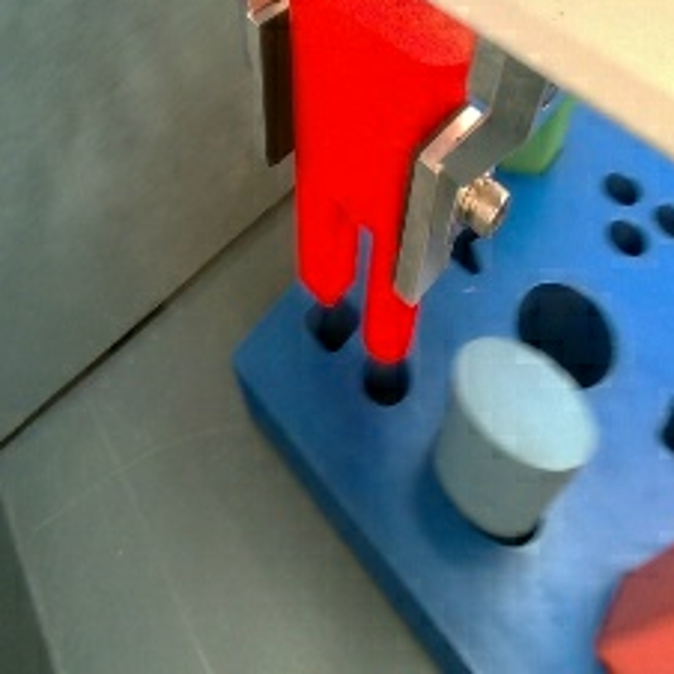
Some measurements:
<question>For this image, determine the depth of the grey cylinder. (in cm) No need to be exact. Return JSON.</question>
<answer>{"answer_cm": 14}</answer>
<question>Report the longest visible dimension of the grey cylinder. (in cm) No need to be exact. Return JSON.</question>
<answer>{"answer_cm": 6}</answer>
